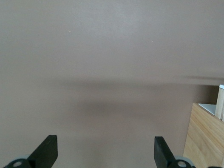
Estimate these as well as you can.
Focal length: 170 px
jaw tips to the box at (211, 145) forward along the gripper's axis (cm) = 29.3
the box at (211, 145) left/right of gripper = right
